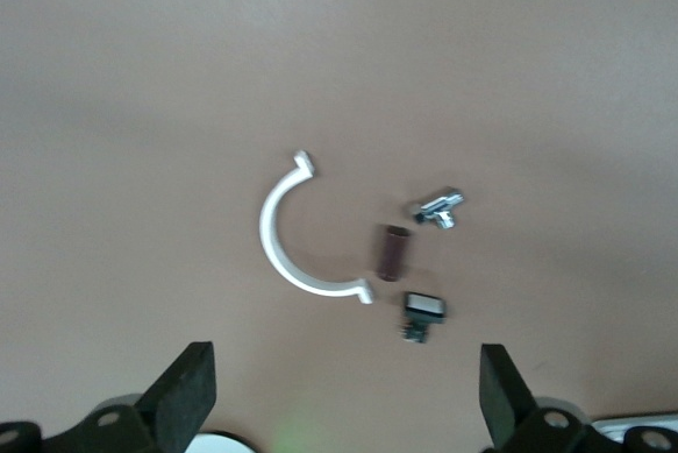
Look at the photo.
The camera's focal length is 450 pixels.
Question: gripper to the metal fitting at 435,210: go left or go right?
Answer: Right

Question: Is the white curved clip at 357,287 less than 70 cm away from the gripper tips or not? Yes or no?
Answer: Yes

Question: Compute the up-down displacement of the metal fitting at 435,210 from the gripper's pointing axis in the gripper frame. Give it in cm.
Answer: Up by 1.8 cm

Question: In order to align with the dark cylinder at 397,234, should the arm translate left or right?
Answer: Right

Question: The metal fitting at 435,210 — how far ahead of the fingertips along the approach axis? Give it in cm.
Answer: 35.5 cm

Question: How far ahead of your fingertips is the dark cylinder at 397,234, counting only the way the gripper faces? Give it in cm.
Answer: 36.2 cm

